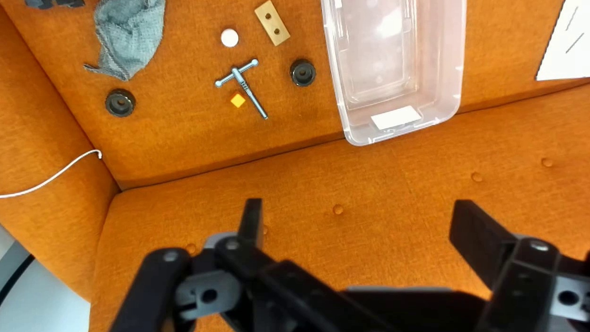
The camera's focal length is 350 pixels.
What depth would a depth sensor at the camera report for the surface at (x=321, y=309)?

Roughly 8.0 centimetres from the viewpoint.

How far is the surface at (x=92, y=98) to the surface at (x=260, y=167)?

I'd say 41.3 centimetres.

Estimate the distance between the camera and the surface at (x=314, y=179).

It's roughly 83.9 centimetres from the lens.

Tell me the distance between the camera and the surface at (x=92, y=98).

It's roughly 77.6 centimetres from the lens.

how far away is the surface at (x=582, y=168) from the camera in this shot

Depth: 75.3 centimetres.

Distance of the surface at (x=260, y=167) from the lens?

The surface at (x=260, y=167) sits about 89.6 centimetres away.

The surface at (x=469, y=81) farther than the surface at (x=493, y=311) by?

Just about 78.7 centimetres.

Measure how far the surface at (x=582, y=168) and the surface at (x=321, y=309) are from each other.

Approximately 91.1 centimetres.

